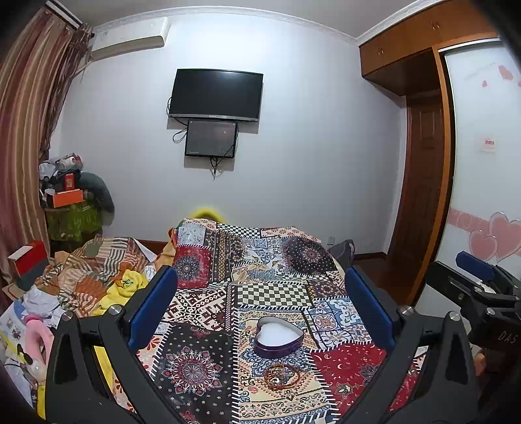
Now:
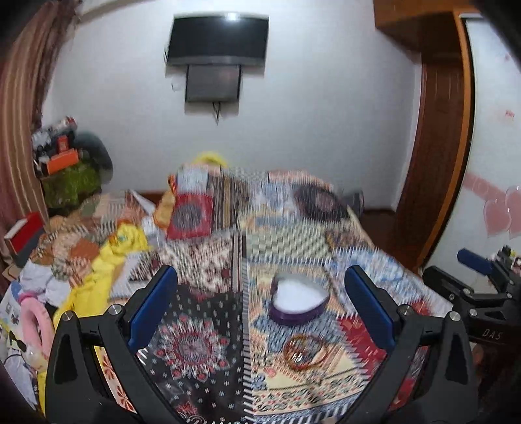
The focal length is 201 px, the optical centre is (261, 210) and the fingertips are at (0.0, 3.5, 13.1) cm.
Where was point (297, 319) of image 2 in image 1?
[277, 351]
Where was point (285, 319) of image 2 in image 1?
[267, 350]
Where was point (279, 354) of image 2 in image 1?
[261, 377]
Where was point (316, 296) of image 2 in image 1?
[293, 335]
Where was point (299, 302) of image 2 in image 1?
[279, 339]
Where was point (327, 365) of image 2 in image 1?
[298, 386]
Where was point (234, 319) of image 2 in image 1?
[226, 351]
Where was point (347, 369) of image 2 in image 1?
[314, 389]
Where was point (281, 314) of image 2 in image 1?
[264, 346]
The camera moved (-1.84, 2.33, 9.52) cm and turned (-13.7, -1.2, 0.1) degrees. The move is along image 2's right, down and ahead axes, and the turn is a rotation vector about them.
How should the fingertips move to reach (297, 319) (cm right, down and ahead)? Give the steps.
In image 1: (277, 351)
Lens distortion: too large to triangulate
Depth ≈ 25.3 cm
Right of the camera ≈ 5.2 cm
Down from the camera ≈ 15.6 cm
From the fingertips = (right, down, depth) - fingertips = (5.2, 15.6, 25.3) - (0.0, 3.5, 13.1) = (5.2, 12.1, 12.2) cm
If I closed now, would that point be between the fingertips? no
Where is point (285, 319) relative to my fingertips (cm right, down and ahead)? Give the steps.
In image 1: (267, 350)
Lens distortion: too large to triangulate
Depth ≈ 25.2 cm
Right of the camera ≈ 3.4 cm
Down from the camera ≈ 15.4 cm
From the fingertips = (right, down, depth) - fingertips = (3.4, 15.4, 25.2) - (0.0, 3.5, 13.1) = (3.4, 11.9, 12.1) cm
If I closed now, would that point be between the fingertips? no
